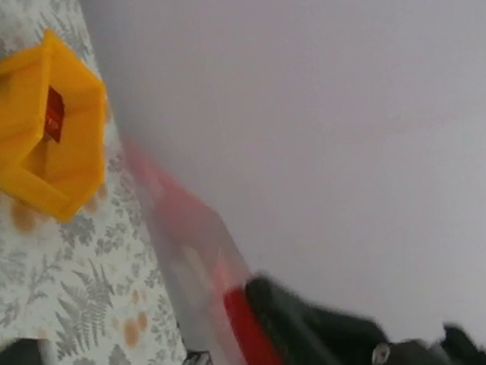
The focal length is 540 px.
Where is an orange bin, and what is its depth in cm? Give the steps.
Pixel: (41, 183)
Edges: (41, 210), (48, 31)
Apparent size = √((48 − 41)² + (210 − 31)²) = 179 px
Actual size ≈ 19.8 cm
Depth = focal length × actual size ÷ apparent size = 540 × 19.8 ÷ 179 = 59.7 cm
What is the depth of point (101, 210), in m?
0.76
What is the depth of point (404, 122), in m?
0.82
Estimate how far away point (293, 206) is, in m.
0.89
